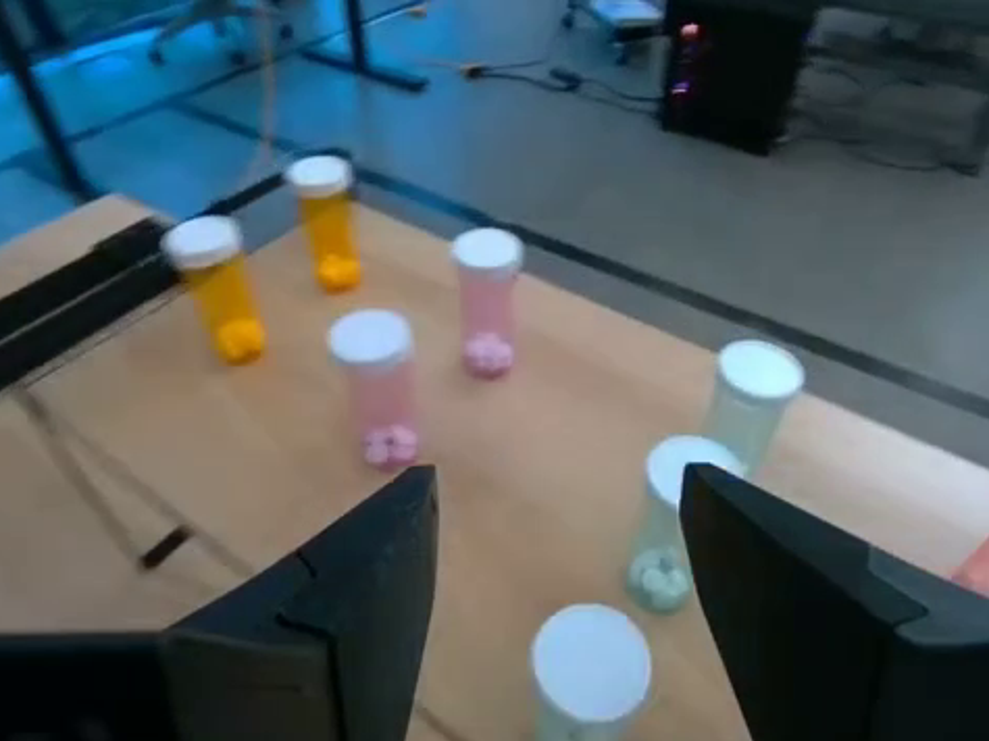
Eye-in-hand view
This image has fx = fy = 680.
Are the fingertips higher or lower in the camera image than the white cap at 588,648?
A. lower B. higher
B.

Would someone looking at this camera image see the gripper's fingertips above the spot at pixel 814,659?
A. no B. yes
B.

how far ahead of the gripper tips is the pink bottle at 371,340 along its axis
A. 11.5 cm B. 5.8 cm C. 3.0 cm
A.

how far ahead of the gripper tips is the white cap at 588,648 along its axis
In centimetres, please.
2.2 cm

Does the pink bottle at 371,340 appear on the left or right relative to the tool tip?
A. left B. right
A.

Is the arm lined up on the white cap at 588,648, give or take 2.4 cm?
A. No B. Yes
A.

